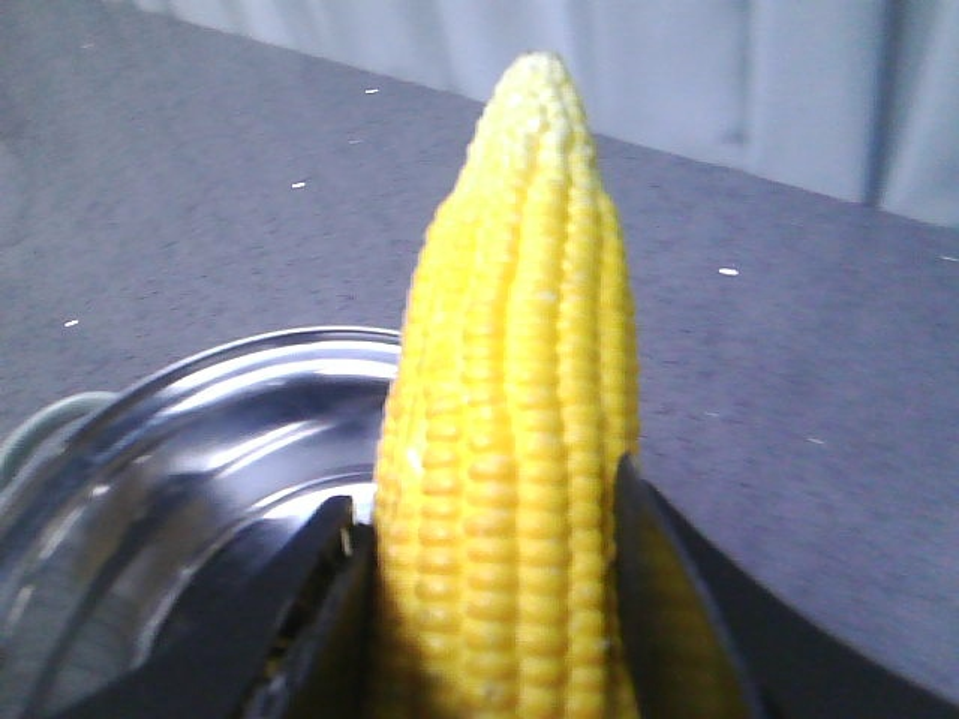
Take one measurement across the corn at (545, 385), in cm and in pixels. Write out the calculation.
True size: about 3.8 cm
Endpoints: (393, 384), (636, 386)
Size in the image = sqrt((636 - 393)^2 + (386 - 384)^2) = 243 px
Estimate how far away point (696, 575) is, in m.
0.080
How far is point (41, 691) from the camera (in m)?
0.266
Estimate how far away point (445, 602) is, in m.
0.092
